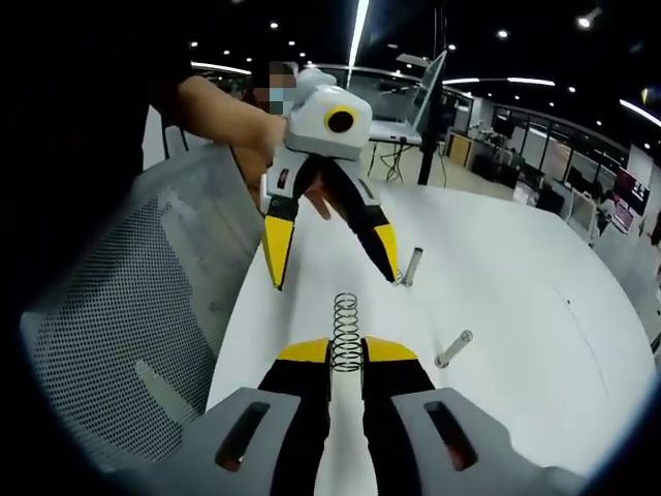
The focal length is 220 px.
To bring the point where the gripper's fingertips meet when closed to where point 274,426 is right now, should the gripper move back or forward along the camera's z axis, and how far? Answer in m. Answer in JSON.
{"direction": "back", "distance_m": 0.084}

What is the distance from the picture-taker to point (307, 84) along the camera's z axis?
6.22 inches

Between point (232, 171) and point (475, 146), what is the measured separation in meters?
5.20

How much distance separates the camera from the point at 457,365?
0.607 feet

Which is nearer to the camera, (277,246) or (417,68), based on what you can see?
(277,246)

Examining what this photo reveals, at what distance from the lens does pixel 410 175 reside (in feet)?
9.94

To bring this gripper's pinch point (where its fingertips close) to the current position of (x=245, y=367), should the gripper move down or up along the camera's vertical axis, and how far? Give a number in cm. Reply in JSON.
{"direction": "down", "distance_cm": 5.8}

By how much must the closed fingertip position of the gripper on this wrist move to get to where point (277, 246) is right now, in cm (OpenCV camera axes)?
(-4.7, -6.0, 2.2)

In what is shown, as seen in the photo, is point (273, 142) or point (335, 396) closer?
point (335, 396)

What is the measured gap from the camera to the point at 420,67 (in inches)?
150.93

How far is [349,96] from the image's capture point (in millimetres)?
157

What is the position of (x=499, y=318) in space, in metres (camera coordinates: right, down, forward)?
(0.225, 0.105, 0.233)

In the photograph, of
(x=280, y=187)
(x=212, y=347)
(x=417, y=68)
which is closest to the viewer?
(x=280, y=187)

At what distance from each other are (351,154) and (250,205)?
224 millimetres

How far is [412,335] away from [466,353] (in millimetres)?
71

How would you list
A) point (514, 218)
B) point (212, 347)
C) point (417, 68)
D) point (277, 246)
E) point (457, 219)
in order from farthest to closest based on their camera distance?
point (417, 68) → point (514, 218) → point (457, 219) → point (212, 347) → point (277, 246)

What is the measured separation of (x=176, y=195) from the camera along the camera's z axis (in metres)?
0.21

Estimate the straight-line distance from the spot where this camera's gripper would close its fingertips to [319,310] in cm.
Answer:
12.1

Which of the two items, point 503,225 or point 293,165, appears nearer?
point 293,165

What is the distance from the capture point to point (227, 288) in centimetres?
26.1

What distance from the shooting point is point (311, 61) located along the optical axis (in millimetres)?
4178

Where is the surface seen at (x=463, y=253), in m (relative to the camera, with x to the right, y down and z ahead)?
(0.227, 0.018, 0.354)

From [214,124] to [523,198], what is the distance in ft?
17.49

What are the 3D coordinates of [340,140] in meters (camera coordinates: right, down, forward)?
(0.001, -0.094, 0.182)

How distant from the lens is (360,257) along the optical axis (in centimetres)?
32.6

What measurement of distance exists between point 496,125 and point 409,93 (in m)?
2.30

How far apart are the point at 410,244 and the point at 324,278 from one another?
0.17m
